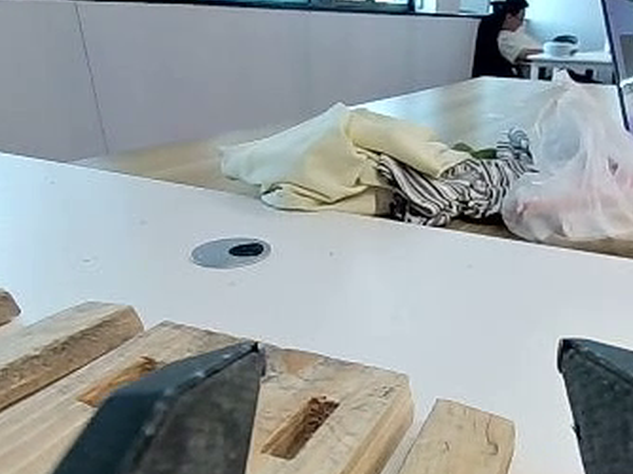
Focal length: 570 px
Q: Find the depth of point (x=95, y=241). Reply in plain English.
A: Looking through the camera, point (x=95, y=241) is about 0.494 metres away.
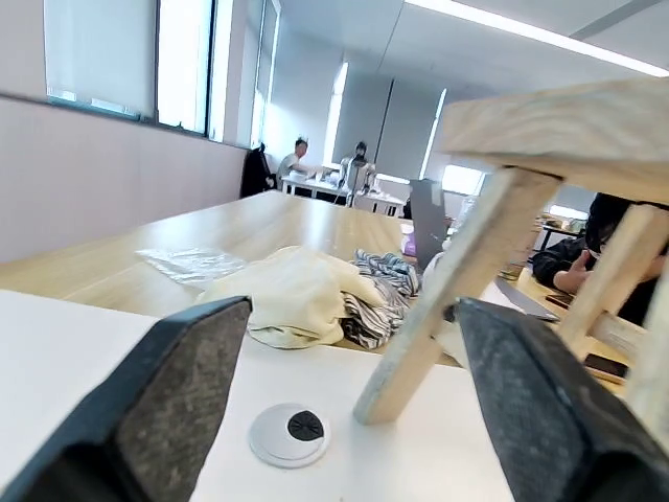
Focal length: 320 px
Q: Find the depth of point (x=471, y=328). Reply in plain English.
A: Looking through the camera, point (x=471, y=328) is about 0.086 metres away.
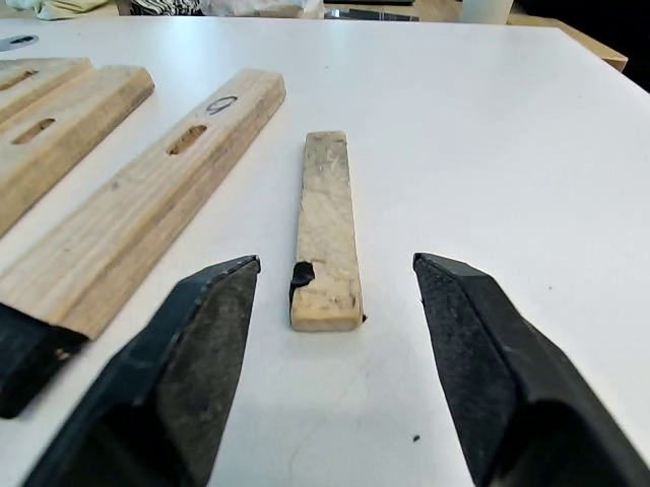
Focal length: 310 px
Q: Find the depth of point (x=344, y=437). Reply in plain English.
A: Looking through the camera, point (x=344, y=437) is about 0.091 metres away.
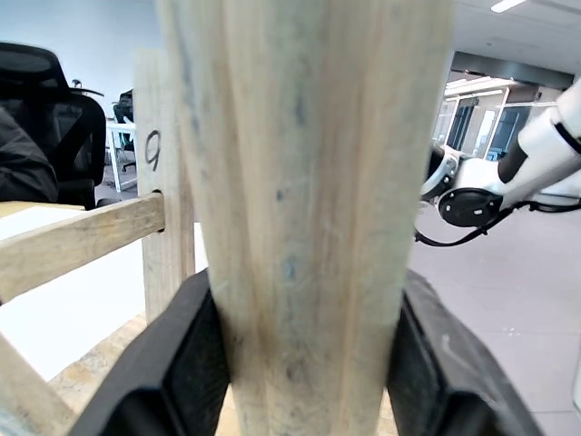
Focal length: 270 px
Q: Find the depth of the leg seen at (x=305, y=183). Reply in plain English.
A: Looking through the camera, the leg seen at (x=305, y=183) is about 0.055 metres away.
